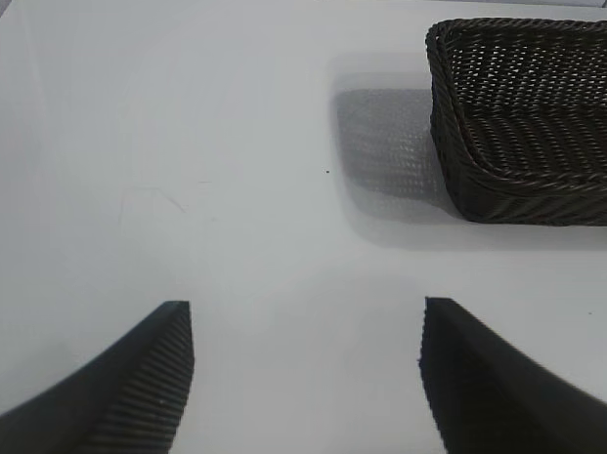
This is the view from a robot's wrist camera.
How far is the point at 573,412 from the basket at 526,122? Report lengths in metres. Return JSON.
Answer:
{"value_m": 0.492}
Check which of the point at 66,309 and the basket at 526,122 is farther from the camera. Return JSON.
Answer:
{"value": "basket at 526,122"}
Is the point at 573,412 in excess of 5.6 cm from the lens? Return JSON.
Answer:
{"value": true}
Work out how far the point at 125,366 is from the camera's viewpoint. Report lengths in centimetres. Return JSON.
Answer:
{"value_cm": 8.7}
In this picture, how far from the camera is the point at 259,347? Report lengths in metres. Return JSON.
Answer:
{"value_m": 0.366}
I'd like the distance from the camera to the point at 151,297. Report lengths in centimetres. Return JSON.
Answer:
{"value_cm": 38.4}
